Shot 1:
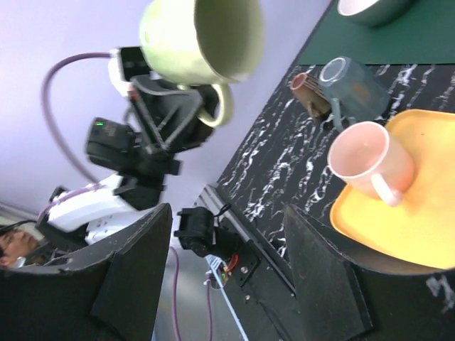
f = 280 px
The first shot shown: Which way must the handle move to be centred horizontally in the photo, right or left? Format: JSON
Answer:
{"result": "left"}
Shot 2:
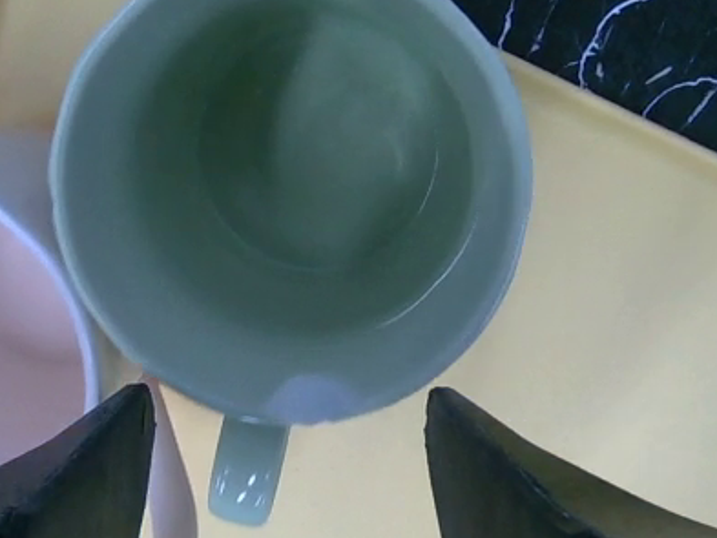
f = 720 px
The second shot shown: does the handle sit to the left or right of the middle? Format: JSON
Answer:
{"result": "left"}
